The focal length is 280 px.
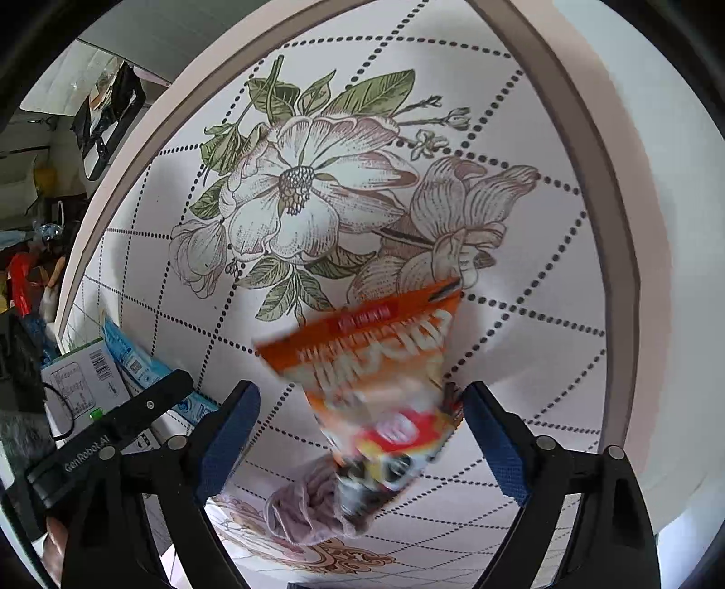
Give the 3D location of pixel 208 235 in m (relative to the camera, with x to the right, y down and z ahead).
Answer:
(-0.075, -0.036, 0.121)

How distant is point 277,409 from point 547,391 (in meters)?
0.14

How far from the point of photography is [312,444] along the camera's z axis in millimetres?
144

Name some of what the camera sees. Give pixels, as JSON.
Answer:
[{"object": "orange snack bag", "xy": [385, 394]}, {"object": "crumpled lilac cloth", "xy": [313, 508]}]

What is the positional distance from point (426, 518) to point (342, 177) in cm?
20.3

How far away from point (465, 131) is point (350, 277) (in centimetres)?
7.1

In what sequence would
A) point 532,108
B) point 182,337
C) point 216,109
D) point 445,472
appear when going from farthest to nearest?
point 182,337, point 445,472, point 216,109, point 532,108

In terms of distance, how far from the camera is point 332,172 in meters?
0.10

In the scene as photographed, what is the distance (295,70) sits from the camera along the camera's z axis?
86 millimetres

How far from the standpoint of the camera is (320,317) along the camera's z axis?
0.12 metres

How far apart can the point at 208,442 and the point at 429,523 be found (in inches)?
6.44

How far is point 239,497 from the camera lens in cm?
20.4

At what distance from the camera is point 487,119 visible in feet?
0.25

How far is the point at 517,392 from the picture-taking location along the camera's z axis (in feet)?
0.34

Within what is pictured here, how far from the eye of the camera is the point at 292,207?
0.347 feet

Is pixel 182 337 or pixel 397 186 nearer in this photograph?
pixel 397 186

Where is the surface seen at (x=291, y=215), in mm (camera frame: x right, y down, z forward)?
(-27, -37, 107)

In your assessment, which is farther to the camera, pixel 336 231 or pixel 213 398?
pixel 213 398
